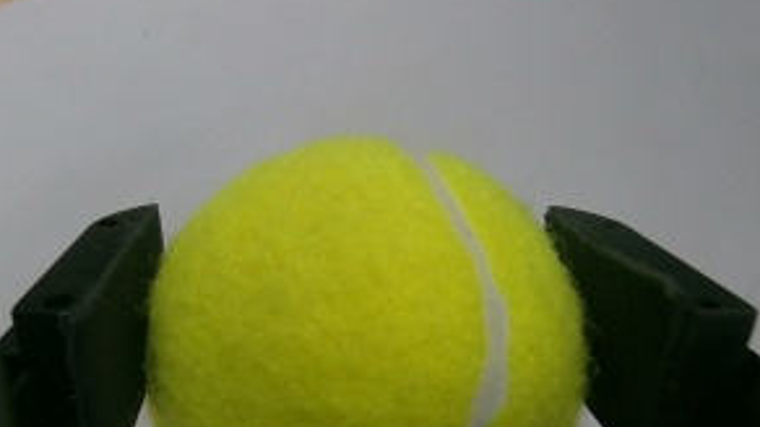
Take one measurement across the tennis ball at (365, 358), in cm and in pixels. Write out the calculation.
Real size: about 6.7 cm
Edge pixels: (149, 358), (584, 358)
Size in pixels = 584 - 149 = 435 px
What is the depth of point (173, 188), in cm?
20.4
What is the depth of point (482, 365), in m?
0.074
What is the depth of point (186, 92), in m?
0.228
